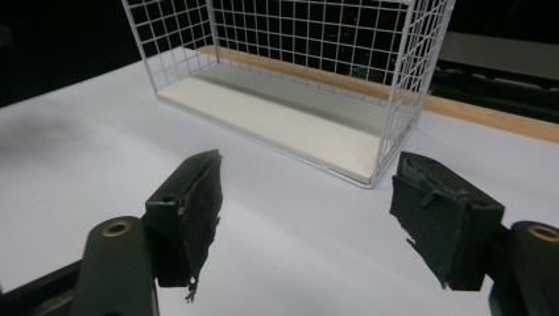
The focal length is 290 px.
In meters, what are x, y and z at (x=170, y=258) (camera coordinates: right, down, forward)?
(-0.027, 0.025, 0.072)

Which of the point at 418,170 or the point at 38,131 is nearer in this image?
the point at 418,170

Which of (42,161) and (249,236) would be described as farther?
(42,161)

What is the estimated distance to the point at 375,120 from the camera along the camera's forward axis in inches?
15.57

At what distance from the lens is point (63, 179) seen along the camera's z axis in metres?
0.350

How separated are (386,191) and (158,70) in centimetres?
53.6

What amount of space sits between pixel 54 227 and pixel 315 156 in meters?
0.290

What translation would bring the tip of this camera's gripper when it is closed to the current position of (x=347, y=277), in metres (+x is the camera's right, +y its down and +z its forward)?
(0.048, 0.093, 0.126)

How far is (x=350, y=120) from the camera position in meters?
0.398

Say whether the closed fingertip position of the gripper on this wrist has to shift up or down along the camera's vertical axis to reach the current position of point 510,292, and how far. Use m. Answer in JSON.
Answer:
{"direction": "down", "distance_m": 0.023}

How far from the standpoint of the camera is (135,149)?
0.393 metres

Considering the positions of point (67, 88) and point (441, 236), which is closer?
point (441, 236)

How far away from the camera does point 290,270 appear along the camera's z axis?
245 millimetres

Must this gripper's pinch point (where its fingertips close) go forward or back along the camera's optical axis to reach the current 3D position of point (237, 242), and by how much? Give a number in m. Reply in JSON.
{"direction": "forward", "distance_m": 0.156}

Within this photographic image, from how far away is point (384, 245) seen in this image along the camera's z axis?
0.850 ft

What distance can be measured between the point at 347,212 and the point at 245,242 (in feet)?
0.347

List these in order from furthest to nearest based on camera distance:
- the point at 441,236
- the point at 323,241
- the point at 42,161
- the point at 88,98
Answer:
the point at 88,98 → the point at 42,161 → the point at 323,241 → the point at 441,236

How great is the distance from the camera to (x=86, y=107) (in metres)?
0.497

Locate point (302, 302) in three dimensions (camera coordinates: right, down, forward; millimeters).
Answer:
(18, 114, 224)

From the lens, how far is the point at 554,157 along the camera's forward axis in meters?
0.340

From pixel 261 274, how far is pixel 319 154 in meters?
0.157

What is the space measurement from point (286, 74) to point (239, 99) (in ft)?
0.406

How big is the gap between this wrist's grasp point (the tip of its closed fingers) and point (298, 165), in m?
0.239

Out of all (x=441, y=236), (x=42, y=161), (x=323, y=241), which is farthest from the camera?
(x=42, y=161)

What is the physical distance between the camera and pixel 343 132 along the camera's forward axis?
1.236ft

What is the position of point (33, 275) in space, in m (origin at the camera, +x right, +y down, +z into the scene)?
(-0.217, 0.105, 0.252)

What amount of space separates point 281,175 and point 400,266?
15.5 centimetres
